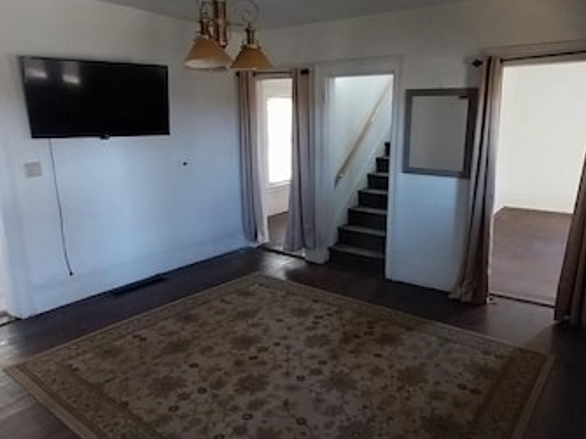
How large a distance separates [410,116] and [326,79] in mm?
1007

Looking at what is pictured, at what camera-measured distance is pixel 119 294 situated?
4.09 meters

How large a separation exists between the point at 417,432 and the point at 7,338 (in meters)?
2.94

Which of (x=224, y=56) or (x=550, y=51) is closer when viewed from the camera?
(x=224, y=56)

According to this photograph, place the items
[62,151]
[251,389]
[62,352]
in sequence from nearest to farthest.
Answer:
[251,389] < [62,352] < [62,151]

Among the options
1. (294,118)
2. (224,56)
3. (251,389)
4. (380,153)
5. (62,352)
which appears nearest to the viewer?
(224,56)

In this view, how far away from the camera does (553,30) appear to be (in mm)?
2997

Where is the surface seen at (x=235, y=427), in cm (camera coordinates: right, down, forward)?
(-29, 107, 230)

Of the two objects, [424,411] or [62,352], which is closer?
[424,411]

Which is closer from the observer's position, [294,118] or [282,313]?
[282,313]

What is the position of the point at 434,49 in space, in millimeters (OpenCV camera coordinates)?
(1219, -1449, 3580)

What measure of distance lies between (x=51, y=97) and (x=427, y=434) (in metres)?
3.54

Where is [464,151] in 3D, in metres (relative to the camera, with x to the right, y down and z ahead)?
(1.48, -0.59, 3.61)

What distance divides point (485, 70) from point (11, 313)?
425cm

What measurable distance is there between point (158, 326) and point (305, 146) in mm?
2286

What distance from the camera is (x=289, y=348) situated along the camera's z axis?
9.93 feet

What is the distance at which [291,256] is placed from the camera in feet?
16.6

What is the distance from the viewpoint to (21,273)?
11.9 feet

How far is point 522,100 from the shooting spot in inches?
273

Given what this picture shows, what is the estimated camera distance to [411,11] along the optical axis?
3.63m

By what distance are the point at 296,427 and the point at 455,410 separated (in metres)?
0.87

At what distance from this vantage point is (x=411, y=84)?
3.76 meters

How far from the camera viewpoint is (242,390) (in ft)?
8.48
